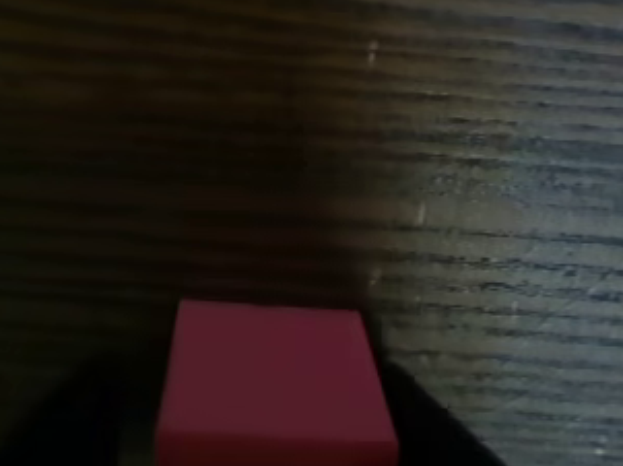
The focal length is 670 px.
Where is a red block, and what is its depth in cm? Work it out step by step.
Position in the image: (275, 423)
Edge pixels: (161, 412), (386, 412)
Size in pixels = 386 - 161 = 225 px
Actual size ≈ 2.5 cm
Depth = focal length · actual size / size in pixels = 670 · 2.5 / 225 = 7.4 cm
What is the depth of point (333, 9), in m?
0.083
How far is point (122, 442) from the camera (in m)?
0.102
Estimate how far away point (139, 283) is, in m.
0.094
